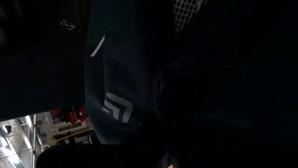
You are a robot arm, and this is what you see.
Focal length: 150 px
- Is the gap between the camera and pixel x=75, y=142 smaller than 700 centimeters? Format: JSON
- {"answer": true}
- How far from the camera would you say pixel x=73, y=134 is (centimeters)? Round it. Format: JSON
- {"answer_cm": 317}
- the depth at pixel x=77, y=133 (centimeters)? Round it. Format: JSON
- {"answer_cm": 323}
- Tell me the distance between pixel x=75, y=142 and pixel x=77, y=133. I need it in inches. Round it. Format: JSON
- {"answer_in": 8}
